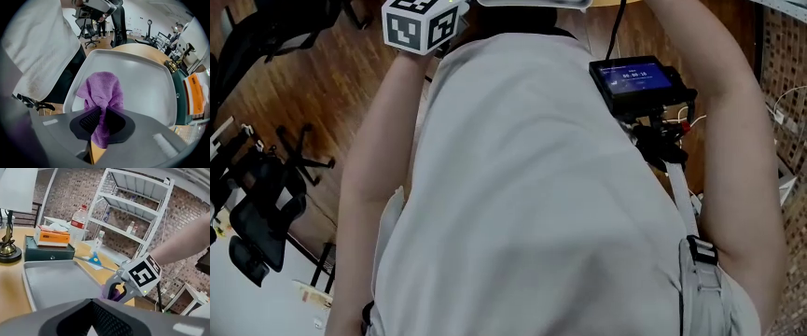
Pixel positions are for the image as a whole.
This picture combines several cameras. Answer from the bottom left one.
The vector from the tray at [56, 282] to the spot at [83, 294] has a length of 0.103 m.
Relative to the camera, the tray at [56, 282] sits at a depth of 0.280 m.
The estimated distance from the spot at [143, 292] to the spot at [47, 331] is 0.215 m.
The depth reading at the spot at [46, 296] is 0.216 m.
